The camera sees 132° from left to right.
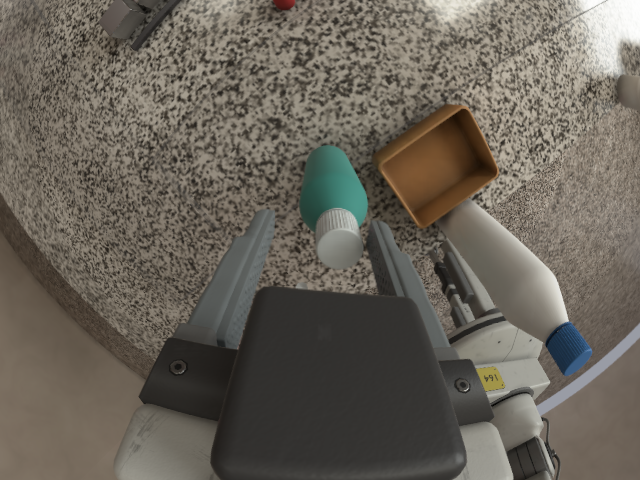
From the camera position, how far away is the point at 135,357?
1878 mm

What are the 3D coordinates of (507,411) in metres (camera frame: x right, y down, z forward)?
(0.341, 0.312, 0.357)

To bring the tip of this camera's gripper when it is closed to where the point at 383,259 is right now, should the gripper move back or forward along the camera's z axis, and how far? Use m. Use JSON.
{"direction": "back", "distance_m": 0.040}

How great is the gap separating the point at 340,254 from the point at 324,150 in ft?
0.591

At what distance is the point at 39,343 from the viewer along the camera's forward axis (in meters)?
1.319

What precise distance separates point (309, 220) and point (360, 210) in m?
0.038

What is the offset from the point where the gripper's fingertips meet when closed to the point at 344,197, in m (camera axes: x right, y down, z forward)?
(0.016, -0.022, 0.024)

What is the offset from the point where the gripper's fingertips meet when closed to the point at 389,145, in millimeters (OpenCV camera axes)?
(89, -115, 171)

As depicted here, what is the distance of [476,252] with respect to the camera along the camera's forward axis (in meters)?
0.267

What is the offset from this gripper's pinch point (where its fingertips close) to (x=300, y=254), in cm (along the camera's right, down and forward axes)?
(-3.2, 3.0, 26.9)

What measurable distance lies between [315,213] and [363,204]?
1.57 inches

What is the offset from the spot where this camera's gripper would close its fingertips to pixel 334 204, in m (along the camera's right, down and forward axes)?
(0.009, -0.016, 0.018)

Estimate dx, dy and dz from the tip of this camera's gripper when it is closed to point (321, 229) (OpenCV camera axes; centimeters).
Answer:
(0.0, 0.1, -0.4)

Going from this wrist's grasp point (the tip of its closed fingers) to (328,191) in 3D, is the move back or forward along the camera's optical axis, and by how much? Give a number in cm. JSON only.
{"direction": "forward", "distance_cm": 2.8}

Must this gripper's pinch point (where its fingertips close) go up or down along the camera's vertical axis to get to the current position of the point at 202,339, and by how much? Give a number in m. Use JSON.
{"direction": "down", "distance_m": 0.036}

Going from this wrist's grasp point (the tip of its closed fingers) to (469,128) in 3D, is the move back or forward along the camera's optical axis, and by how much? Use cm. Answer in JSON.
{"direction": "forward", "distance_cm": 13.9}

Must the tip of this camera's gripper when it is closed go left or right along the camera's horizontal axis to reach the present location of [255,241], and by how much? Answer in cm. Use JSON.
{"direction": "left", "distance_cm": 3.1}

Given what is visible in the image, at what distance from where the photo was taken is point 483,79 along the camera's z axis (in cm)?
30.0

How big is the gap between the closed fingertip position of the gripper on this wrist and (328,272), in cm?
29.1

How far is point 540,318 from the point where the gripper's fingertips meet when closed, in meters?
0.193
